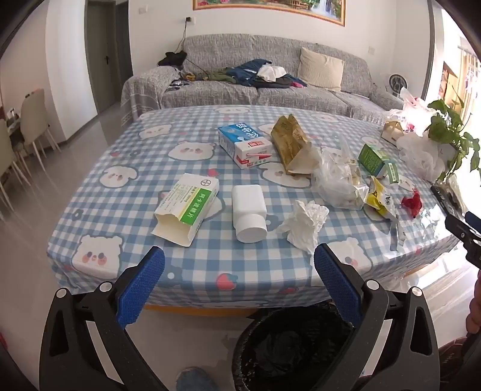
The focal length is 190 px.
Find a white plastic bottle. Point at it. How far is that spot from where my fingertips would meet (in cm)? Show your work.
Where the fingertips would meet: pixel (238, 245), depth ≈ 13.1 cm
White plastic bottle: pixel (249, 209), depth ≈ 21.5 cm
Ahead = object depth − fingertip depth = 21.5 − 13.1 = 8.4 cm
Right of the fingertips ≈ 1.3 cm
Down from the fingertips ≈ -2.1 cm
Total distance = √(ahead² + right² + down²) = √(8.4² + 1.3² + (-2.1)²) = 8.8 cm
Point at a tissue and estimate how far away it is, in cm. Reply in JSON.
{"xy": [306, 220], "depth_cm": 20.6}
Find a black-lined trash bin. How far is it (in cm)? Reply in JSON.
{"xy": [288, 348], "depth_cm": 42.8}
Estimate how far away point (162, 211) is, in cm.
23.2
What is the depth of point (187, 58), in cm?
126.0
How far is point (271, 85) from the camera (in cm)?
107.0
